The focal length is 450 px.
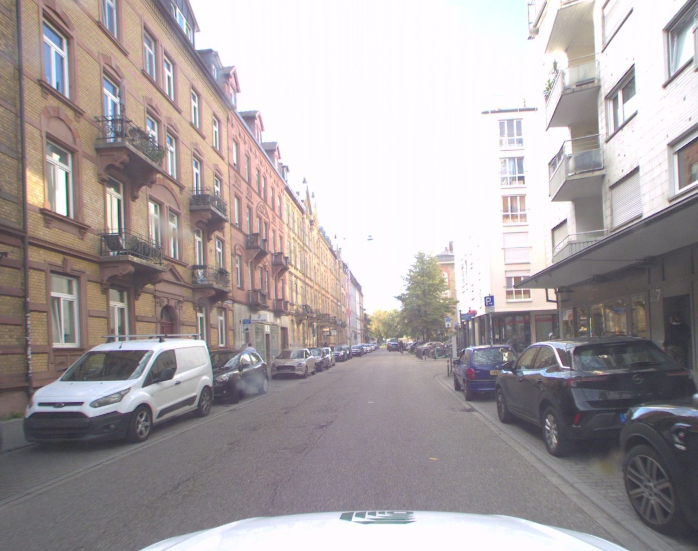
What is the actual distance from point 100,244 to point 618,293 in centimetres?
1640

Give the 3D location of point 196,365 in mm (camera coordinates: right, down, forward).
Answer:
(-3435, 2037, 10171)

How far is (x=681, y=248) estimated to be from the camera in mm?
10944

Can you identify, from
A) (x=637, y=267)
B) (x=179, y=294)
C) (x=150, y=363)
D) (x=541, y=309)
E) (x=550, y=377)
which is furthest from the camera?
(x=541, y=309)

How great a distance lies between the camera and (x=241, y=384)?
511 inches

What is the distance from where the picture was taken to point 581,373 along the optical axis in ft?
17.3

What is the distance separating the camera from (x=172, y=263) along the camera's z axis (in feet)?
64.0

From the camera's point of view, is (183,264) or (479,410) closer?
(479,410)

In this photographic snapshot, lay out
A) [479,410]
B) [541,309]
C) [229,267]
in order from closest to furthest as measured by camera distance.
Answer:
[479,410]
[229,267]
[541,309]

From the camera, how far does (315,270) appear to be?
56022mm

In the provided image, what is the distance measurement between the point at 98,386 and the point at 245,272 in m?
21.4

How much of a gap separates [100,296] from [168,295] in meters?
4.23

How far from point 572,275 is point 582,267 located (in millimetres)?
1753

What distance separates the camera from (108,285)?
49.5 feet

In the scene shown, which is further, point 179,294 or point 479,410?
point 179,294

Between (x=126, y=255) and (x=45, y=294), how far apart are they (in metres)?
4.23

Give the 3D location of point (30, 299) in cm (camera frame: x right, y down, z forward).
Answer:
(-809, 68, 1194)

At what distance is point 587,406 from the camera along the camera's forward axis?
514cm

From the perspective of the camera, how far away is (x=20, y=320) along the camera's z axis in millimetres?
11406

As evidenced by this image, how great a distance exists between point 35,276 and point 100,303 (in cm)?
258

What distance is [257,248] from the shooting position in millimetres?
29331

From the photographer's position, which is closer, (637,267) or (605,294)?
(637,267)

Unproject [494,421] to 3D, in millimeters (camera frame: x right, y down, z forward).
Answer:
(2791, 2749, 8162)
